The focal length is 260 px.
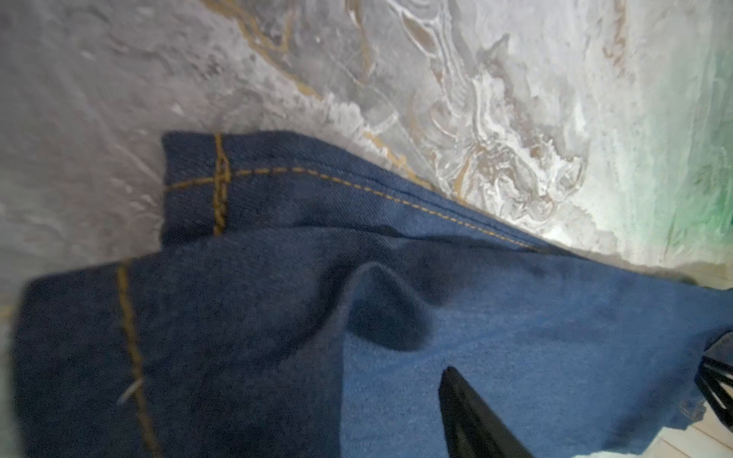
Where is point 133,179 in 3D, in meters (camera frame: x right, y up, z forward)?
(-0.057, 0.013, 0.065)

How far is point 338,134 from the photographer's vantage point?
0.084 metres

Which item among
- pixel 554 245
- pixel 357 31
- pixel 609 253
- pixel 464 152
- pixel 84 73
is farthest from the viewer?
pixel 609 253

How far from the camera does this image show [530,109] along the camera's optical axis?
0.387ft

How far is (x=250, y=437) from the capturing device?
0.070m

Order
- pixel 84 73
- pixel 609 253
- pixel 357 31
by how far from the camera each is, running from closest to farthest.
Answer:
pixel 84 73
pixel 357 31
pixel 609 253

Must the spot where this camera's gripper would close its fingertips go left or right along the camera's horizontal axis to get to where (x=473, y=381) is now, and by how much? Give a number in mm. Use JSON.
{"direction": "right", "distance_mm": 68}

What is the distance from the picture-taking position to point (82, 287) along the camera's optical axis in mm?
63

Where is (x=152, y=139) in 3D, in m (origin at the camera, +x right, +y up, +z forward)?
(-0.052, 0.023, 0.064)

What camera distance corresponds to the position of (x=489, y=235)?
0.128 metres

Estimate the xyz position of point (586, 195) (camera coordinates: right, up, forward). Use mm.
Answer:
(140, 23, 158)

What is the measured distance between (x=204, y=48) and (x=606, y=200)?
0.755 ft

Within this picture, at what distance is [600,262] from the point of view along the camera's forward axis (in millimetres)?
190

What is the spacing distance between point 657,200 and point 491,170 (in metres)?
0.198

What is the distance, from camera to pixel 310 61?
2.95 inches

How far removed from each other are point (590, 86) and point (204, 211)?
0.185 meters

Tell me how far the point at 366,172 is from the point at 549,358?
18.0 cm

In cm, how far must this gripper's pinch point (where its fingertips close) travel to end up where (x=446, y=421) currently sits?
3.2

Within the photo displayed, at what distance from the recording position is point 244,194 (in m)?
0.073

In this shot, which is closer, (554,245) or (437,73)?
(437,73)

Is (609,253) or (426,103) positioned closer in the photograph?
(426,103)

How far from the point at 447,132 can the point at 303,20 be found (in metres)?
0.062

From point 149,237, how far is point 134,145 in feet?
0.073

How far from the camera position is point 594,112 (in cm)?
13.9

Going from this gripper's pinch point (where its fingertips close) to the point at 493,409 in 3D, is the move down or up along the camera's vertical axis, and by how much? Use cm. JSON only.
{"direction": "down", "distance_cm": 5.4}

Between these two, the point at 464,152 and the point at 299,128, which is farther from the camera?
the point at 464,152

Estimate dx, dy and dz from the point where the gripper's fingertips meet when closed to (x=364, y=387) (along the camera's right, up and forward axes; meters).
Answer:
(0.003, -0.012, 0.020)
